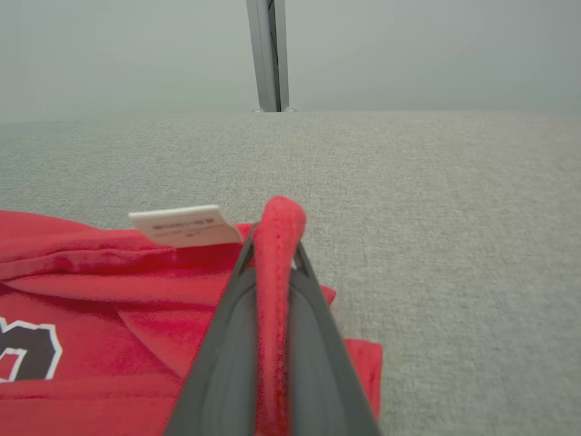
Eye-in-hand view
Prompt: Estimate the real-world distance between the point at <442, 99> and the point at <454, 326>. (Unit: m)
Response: Approx. 0.555 metres.

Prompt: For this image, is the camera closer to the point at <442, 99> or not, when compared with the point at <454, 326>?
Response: No.

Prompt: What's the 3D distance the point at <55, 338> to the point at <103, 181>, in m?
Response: Approx. 0.141 metres.

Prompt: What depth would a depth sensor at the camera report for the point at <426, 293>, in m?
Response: Approx. 0.149 metres.

